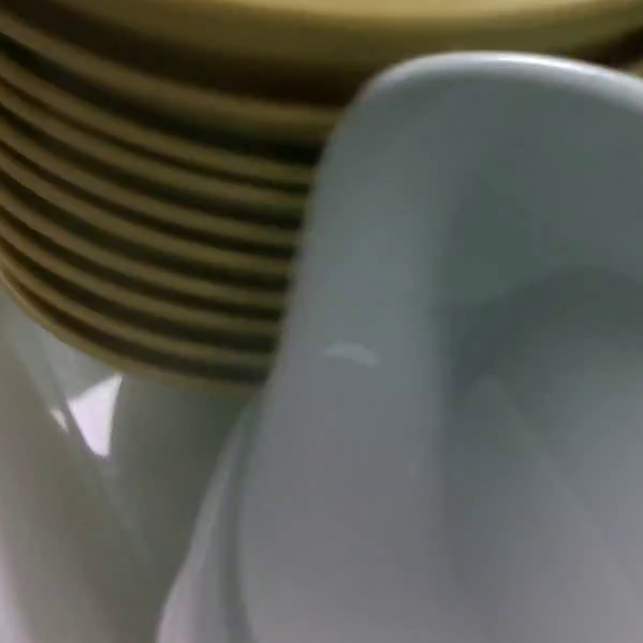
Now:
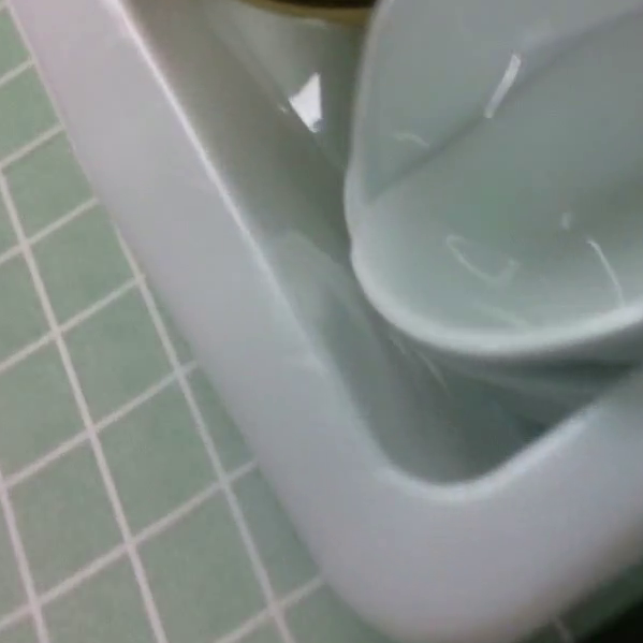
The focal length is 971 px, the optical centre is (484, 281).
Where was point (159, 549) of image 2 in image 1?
out of view
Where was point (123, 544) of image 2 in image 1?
out of view
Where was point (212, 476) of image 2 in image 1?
out of view
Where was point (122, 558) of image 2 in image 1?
out of view
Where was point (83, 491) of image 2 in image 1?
out of view
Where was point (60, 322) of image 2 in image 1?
out of view
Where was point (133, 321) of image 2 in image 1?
out of view
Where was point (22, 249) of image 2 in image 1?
out of view
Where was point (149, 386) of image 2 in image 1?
out of view
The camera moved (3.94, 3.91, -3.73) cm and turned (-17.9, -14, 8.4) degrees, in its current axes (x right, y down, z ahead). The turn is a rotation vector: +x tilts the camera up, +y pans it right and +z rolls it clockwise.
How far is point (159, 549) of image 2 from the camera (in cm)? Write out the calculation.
Same point in image 1: out of view, so can't triangulate
Estimated depth ~ 32.7 cm
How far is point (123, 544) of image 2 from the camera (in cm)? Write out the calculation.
Same point in image 1: out of view, so can't triangulate
Estimated depth ~ 33.1 cm
